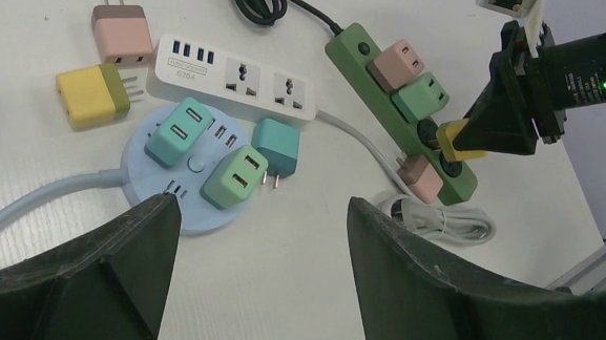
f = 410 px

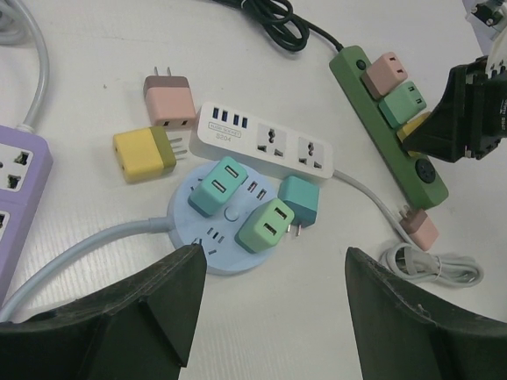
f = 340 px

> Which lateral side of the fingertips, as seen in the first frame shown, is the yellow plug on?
left
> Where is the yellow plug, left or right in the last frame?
left
